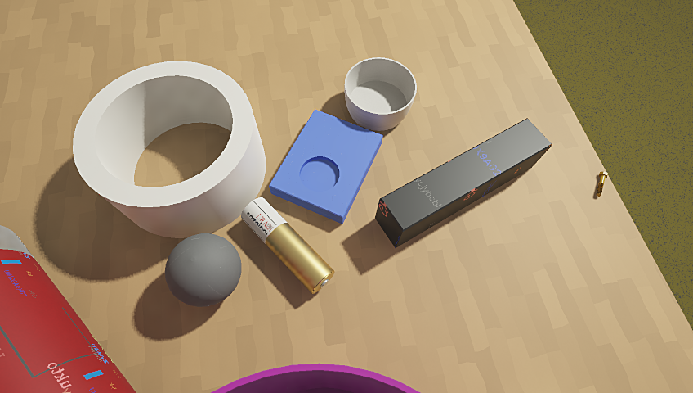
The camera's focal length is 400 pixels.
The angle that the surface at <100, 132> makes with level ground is 89°.
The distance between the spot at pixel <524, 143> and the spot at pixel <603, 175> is 0.072 metres.
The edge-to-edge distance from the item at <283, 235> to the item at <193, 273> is 0.016 metres.
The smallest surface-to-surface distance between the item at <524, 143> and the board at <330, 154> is 0.017 metres.
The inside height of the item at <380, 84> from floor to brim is 0.020 metres.
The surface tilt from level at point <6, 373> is 25°.
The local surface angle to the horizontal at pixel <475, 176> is 0°.
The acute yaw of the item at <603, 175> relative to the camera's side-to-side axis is 64°.
